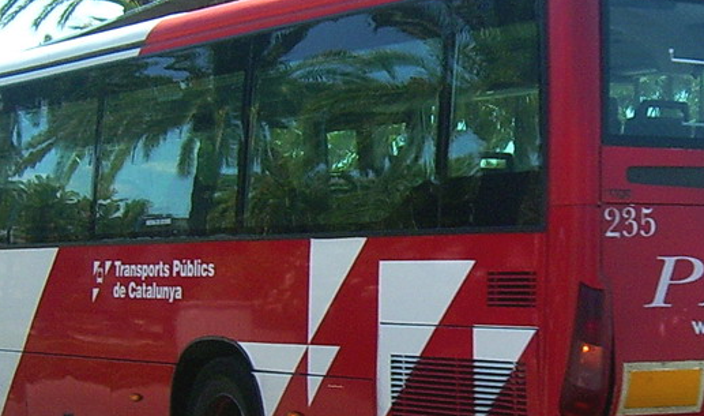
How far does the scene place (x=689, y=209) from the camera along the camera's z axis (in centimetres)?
810

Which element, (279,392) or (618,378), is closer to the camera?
(618,378)

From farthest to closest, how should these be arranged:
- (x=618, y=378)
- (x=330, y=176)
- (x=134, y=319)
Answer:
(x=134, y=319)
(x=330, y=176)
(x=618, y=378)

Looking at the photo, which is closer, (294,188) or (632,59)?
(632,59)

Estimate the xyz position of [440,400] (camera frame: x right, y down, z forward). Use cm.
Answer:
(47, 103, 856)

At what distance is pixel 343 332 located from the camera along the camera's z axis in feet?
30.5

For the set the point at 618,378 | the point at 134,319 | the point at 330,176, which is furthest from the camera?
the point at 134,319

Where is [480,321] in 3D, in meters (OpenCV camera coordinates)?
(0.66, 0.59, 8.32)

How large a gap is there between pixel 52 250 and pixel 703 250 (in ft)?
19.3

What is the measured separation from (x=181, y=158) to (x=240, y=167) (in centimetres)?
72

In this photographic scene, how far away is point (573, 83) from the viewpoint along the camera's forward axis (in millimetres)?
7941

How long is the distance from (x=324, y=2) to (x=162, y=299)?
2.49 meters

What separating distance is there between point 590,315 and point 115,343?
15.6 feet

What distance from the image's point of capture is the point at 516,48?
8318mm

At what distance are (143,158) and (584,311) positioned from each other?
443 cm

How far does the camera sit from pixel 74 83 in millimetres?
12246

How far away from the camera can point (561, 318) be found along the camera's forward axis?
7819 mm

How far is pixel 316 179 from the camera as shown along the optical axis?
31.7 ft

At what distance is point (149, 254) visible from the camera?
11133 mm

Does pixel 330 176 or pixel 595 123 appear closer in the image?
pixel 595 123

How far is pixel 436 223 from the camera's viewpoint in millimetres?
8680

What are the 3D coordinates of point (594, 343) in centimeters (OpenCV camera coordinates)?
(117, 65, 777)

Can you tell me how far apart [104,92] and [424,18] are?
3669mm
